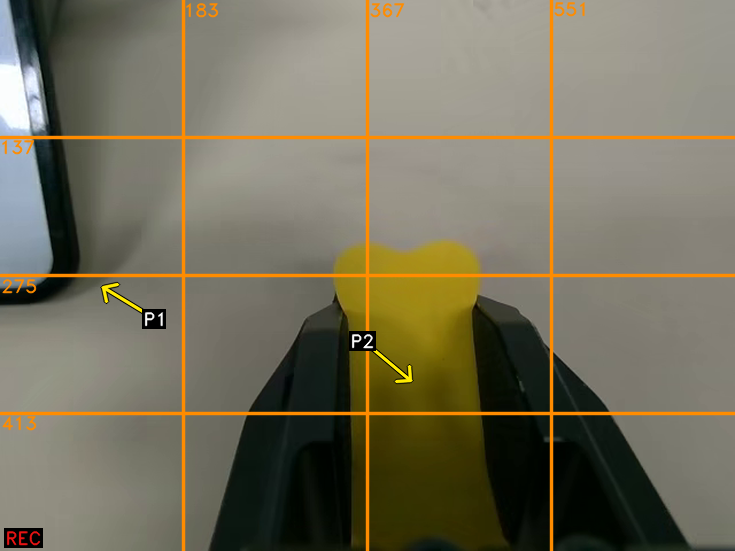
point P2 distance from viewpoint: 8.7 cm.
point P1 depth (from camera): 10.4 cm.
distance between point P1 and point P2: 7.3 cm.
